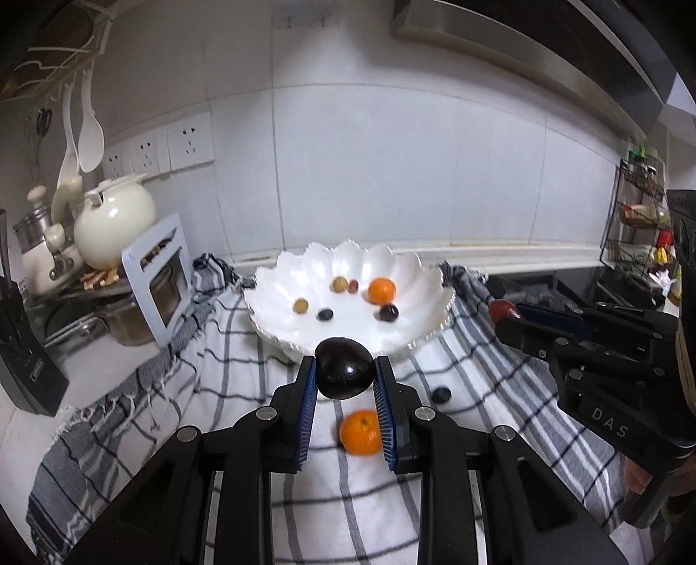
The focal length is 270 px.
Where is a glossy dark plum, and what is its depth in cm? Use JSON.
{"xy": [346, 369], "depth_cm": 11.2}
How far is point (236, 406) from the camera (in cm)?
27.4
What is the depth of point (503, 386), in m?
0.269
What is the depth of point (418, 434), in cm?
7.4
